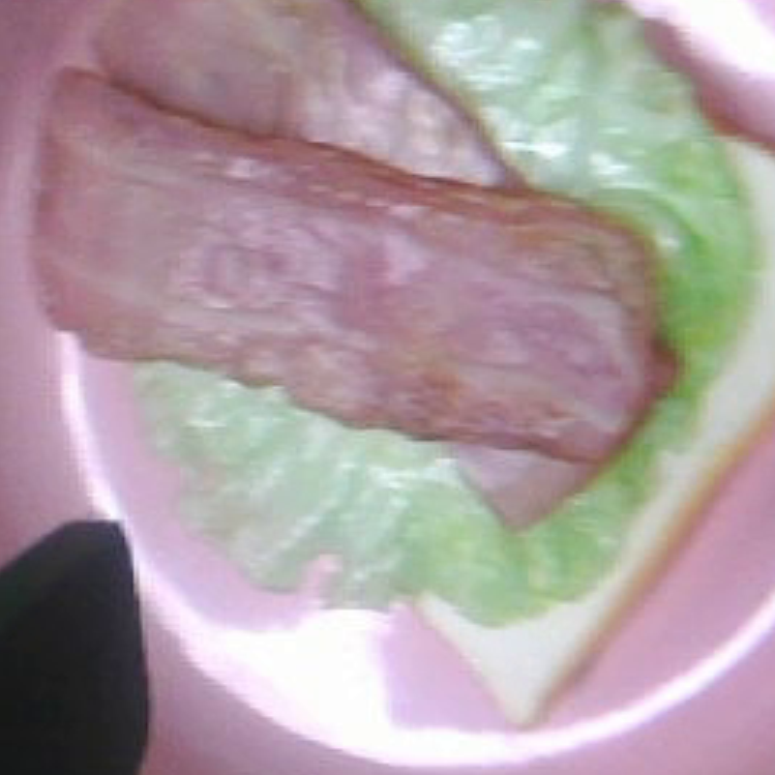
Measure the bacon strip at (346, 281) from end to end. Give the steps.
Actual size ≈ 12.0 cm
Endpoints: (38, 199), (669, 367)
Size in the image = sqrt((669 - 38)^2 + (367 - 199)^2) = 653 px
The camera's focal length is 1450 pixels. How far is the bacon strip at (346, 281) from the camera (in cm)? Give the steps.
Distance from the camera = focal length * actual size / size in the image = 1450 * 12.0 / 653 = 26.6 cm
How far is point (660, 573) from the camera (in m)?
0.27
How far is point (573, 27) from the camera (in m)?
0.25
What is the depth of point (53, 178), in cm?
26.5
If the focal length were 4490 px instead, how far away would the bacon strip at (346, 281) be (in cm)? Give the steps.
Distance from the camera = focal length * actual size / size in the image = 4490 * 12.0 / 653 = 82.5 cm
